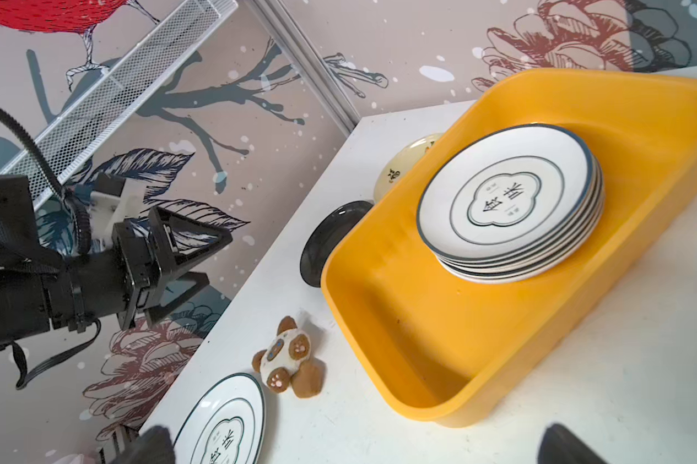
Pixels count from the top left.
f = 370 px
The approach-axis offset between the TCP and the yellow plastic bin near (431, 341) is 9.1 in.
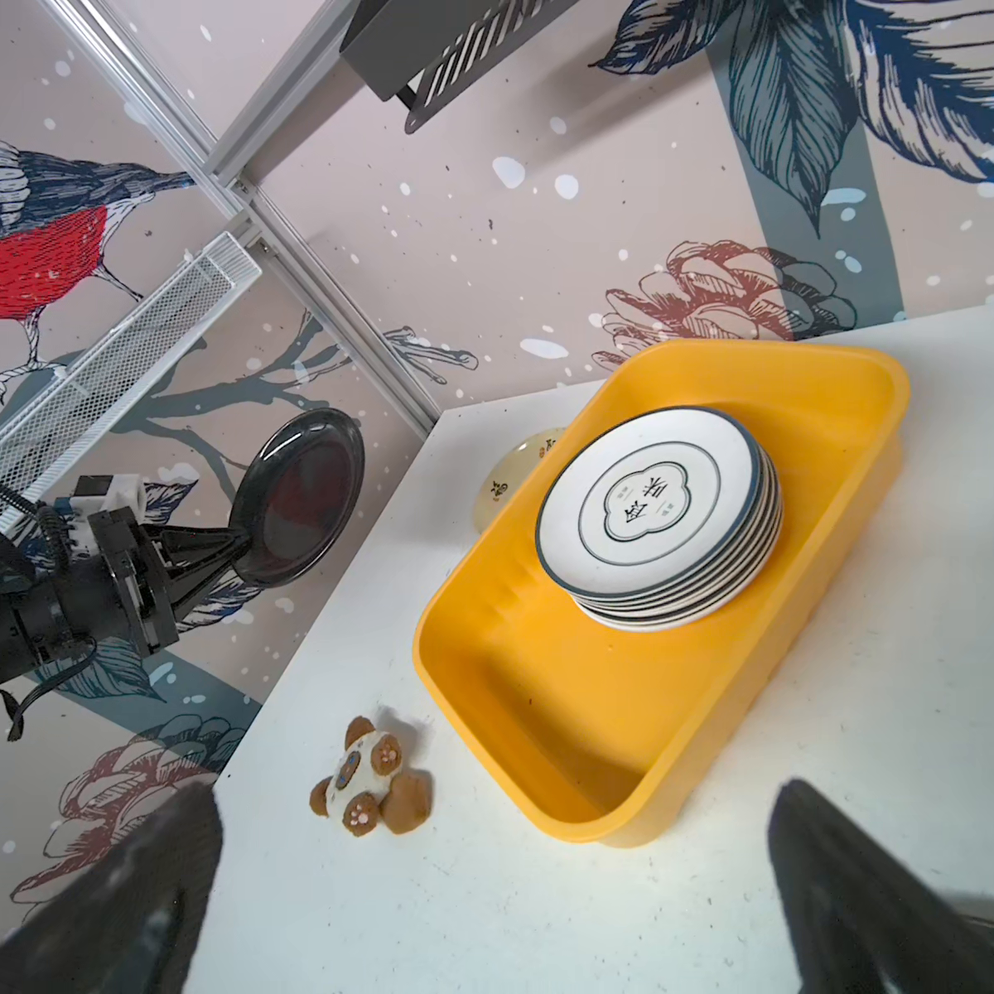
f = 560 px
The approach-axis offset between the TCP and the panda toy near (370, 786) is 9.3 in.
